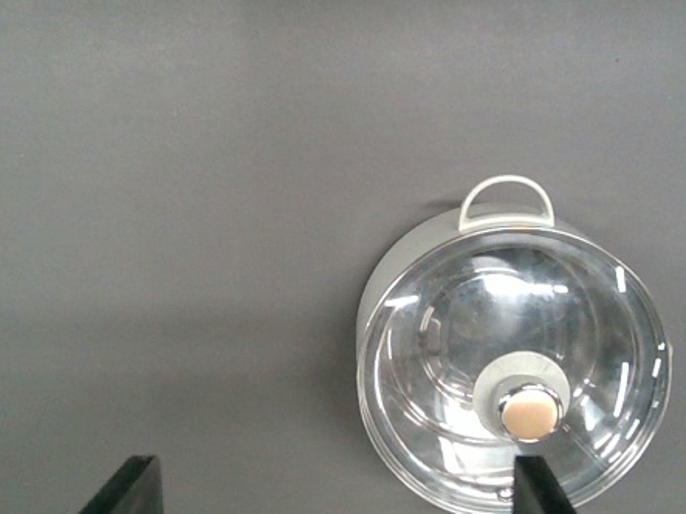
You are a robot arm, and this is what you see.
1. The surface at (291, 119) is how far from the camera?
~0.552 m
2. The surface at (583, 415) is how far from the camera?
~0.498 m
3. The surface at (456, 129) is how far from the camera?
~0.545 m
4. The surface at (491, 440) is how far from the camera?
~0.540 m
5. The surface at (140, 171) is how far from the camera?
~0.569 m
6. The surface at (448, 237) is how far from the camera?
~0.444 m
